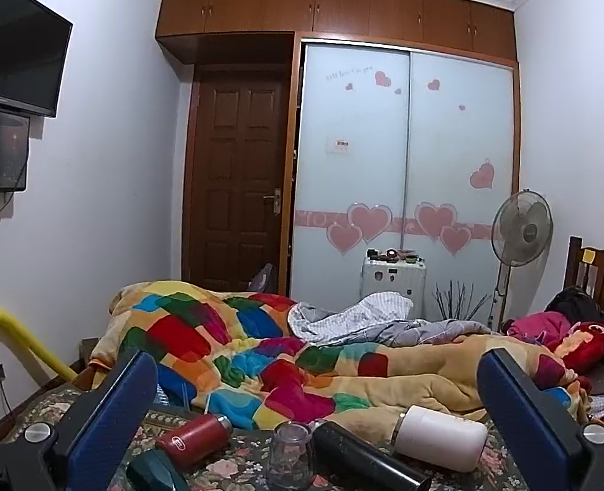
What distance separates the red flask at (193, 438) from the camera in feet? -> 1.7 feet
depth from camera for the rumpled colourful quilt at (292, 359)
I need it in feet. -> 3.4 feet
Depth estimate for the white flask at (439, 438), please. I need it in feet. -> 1.6 feet
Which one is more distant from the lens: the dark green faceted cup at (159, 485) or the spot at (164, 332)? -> The spot at (164, 332)
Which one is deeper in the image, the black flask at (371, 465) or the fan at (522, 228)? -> The fan
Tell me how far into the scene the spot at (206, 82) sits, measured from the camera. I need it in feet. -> 9.7 feet
